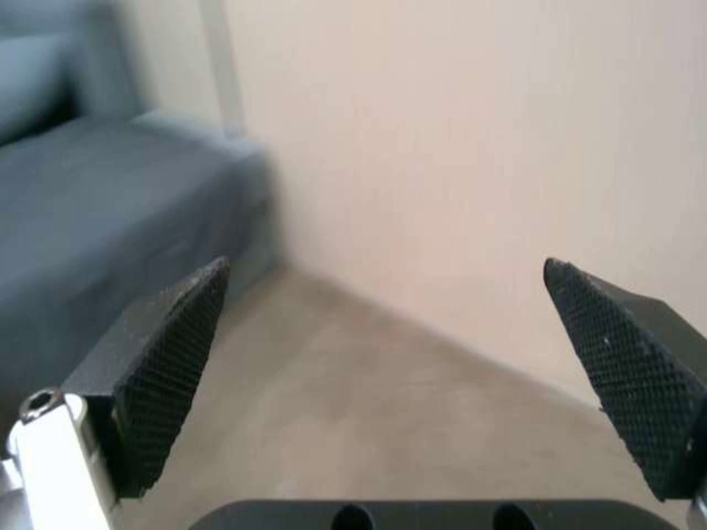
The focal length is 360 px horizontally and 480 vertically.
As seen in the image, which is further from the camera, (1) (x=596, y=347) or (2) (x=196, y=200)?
(2) (x=196, y=200)

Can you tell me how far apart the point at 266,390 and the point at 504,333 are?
0.52 m

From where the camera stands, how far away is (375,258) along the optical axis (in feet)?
2.93

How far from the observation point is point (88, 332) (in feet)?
2.14

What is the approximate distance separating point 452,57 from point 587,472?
57.5 cm

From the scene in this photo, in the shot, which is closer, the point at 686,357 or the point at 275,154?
the point at 686,357

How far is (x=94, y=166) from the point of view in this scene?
0.87 m

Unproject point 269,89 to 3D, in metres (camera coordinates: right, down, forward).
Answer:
(-0.201, -0.312, 0.861)

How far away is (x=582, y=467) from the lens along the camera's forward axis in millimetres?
631

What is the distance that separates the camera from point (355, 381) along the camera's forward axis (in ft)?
2.58

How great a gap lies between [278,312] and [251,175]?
0.27 metres

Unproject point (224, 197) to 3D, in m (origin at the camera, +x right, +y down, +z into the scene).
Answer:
(-0.305, -0.119, 0.854)

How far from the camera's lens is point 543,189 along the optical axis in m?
0.59

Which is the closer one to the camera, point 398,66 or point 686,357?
point 686,357

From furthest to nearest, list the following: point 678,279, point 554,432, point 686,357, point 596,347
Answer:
point 554,432
point 678,279
point 596,347
point 686,357

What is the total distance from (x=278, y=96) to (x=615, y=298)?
0.86 metres

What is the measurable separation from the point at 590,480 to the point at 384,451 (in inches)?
13.86

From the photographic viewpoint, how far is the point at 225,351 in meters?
0.87

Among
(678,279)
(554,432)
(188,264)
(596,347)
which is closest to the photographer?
(596,347)

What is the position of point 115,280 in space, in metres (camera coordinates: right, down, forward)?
(-0.445, 0.022, 0.679)

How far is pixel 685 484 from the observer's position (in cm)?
7.5

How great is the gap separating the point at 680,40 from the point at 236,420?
0.82m

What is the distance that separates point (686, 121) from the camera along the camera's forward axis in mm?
457
